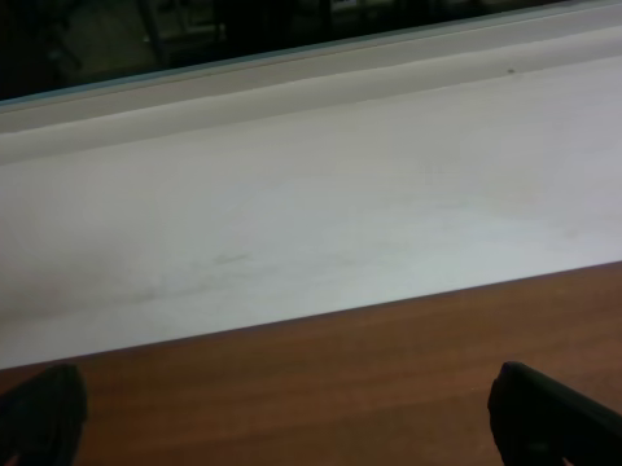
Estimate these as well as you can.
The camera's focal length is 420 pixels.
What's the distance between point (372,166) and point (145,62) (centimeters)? 23.6 cm
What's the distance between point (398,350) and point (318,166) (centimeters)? 31.1 cm
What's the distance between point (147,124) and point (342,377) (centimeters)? 40.8 cm
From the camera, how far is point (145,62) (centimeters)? 37.2 cm
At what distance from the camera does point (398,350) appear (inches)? 23.4 in
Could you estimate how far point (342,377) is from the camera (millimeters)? 577 mm
